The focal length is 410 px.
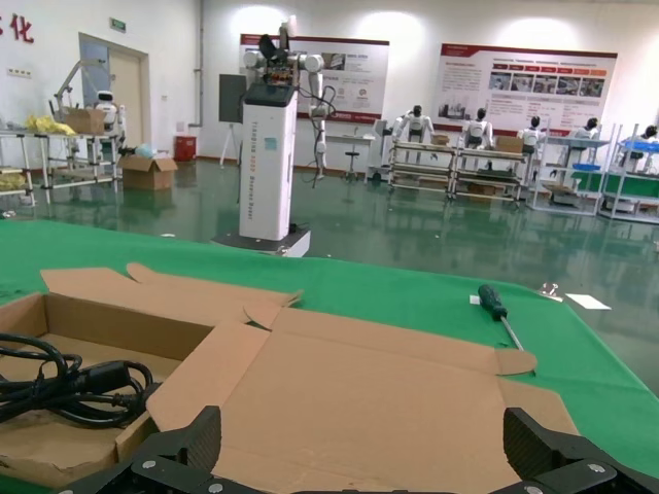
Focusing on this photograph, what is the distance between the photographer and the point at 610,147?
5518mm

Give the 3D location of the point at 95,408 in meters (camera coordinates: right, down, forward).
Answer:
(-0.214, 0.144, 0.361)

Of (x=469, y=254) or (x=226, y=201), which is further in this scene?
(x=226, y=201)

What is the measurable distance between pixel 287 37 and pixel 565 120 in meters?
5.140

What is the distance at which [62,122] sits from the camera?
14.963 feet

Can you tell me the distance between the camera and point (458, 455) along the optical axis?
0.320m

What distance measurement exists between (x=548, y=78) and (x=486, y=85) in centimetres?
86.5

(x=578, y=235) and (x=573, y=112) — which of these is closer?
(x=578, y=235)

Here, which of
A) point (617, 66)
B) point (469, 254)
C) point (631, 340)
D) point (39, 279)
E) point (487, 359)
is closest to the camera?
point (487, 359)

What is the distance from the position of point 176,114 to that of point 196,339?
7014mm

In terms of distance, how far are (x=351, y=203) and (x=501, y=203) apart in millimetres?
2303

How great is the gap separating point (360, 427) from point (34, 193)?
5105 millimetres

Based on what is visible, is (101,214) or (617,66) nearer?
(101,214)

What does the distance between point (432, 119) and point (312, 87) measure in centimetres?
414.1

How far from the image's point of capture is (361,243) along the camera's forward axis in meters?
3.711

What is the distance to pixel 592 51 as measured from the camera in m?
5.646

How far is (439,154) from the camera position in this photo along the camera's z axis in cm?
600.7

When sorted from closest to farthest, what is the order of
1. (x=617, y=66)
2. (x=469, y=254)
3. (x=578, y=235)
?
(x=469, y=254) < (x=578, y=235) < (x=617, y=66)

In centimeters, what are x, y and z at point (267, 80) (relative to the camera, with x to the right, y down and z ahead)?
(-40.4, -105.7, 251.6)

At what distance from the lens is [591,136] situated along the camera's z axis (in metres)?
5.642

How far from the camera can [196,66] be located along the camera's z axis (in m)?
6.752

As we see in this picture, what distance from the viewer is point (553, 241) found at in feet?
13.853

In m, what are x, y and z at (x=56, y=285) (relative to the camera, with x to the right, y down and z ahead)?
(-0.352, 0.046, 0.509)
